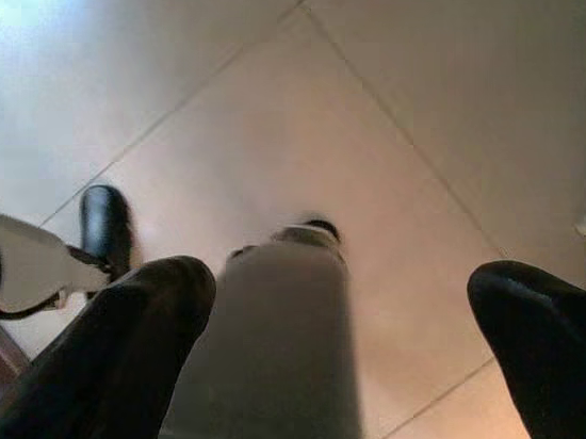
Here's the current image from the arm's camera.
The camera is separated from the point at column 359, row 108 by 60.1 cm.
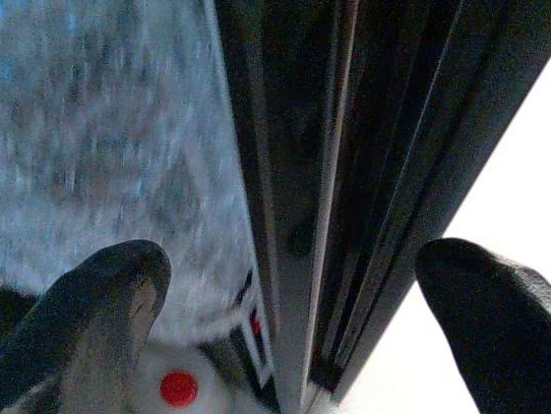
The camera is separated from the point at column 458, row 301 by 8.5 cm.
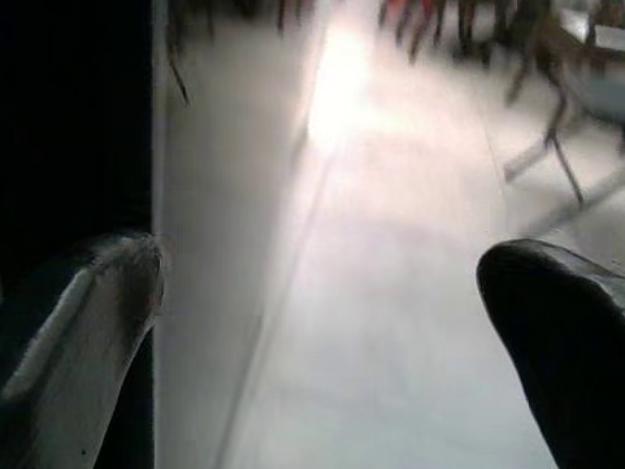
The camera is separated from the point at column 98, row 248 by 8.1 cm.
